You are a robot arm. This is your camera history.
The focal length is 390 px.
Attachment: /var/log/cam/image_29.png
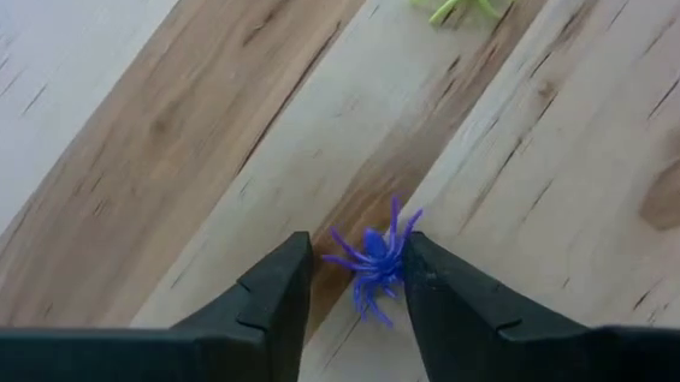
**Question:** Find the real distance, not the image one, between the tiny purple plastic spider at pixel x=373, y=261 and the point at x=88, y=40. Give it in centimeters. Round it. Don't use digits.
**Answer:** ten centimetres

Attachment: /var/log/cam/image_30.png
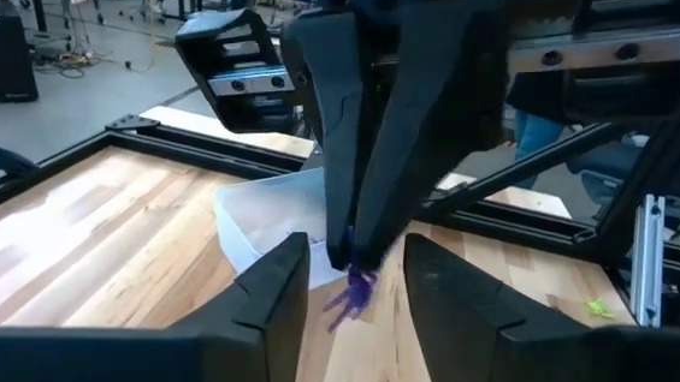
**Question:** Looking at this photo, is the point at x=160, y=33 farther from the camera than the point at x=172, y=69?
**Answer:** yes

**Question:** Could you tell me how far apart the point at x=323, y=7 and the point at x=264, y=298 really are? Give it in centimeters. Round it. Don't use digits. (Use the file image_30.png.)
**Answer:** eleven centimetres

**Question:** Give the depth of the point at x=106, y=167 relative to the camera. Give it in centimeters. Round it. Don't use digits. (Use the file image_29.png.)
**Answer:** eleven centimetres

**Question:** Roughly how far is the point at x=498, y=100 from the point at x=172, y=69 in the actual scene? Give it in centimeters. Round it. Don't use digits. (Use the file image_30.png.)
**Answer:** four hundred thirty-four centimetres

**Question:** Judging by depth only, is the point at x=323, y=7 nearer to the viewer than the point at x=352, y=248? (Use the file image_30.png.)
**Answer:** no

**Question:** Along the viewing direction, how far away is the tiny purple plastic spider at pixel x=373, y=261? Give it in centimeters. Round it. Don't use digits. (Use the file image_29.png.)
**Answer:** eleven centimetres

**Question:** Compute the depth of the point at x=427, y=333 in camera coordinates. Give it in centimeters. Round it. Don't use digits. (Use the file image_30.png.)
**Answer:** nine centimetres

